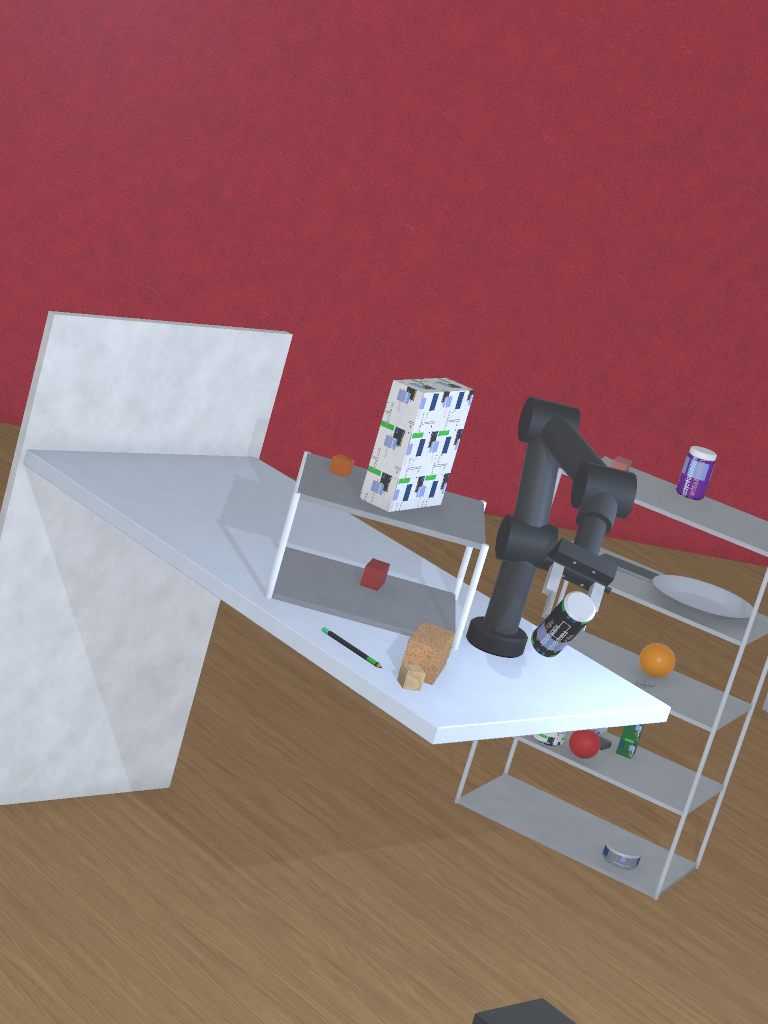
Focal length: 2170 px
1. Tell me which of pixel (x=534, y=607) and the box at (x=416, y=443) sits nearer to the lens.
the box at (x=416, y=443)
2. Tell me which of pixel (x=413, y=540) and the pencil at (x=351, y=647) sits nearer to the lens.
the pencil at (x=351, y=647)
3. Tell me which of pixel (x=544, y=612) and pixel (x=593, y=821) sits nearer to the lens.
pixel (x=544, y=612)
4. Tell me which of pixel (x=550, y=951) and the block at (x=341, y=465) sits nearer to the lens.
the block at (x=341, y=465)
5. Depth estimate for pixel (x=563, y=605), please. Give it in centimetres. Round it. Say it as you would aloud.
three hundred thirty-three centimetres
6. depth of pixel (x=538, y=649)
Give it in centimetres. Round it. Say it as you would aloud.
three hundred forty-one centimetres
